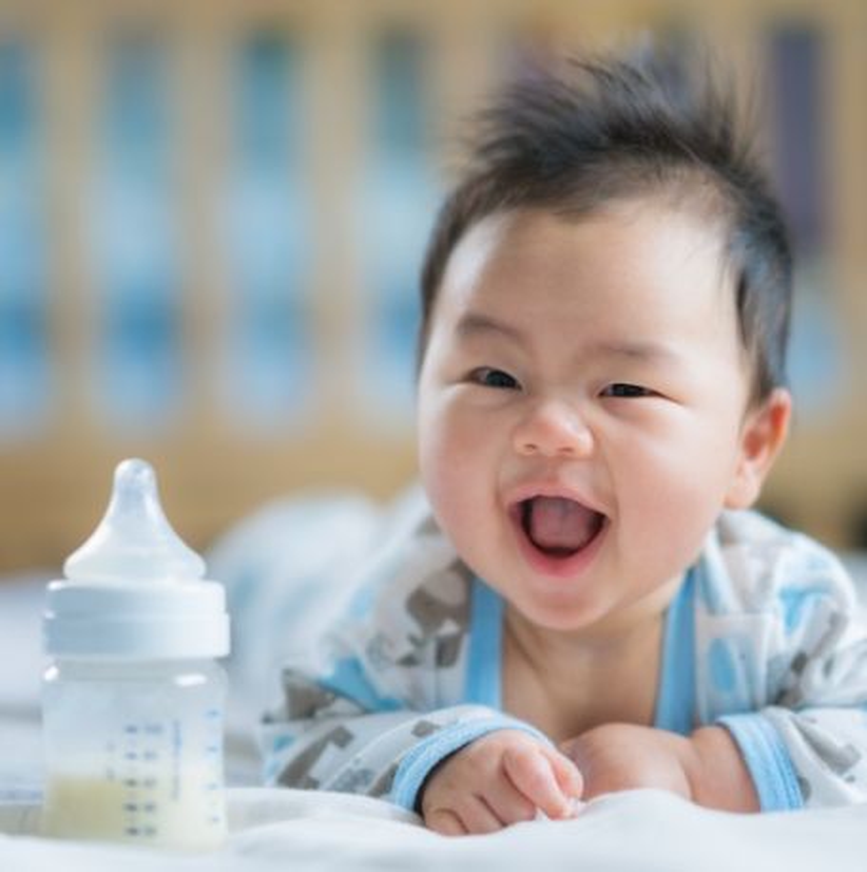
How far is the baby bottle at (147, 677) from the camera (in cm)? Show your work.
Edge pixels: (137, 459), (132, 843)
Actual size ≈ 13.7 cm
Size in pixels = √((137 − 132)² + (843 − 459)²) = 384 px
Focal length ≈ 3440 px
Depth = focal length × actual size / size in pixels = 3440 × 13.7 / 384 = 122.7 cm
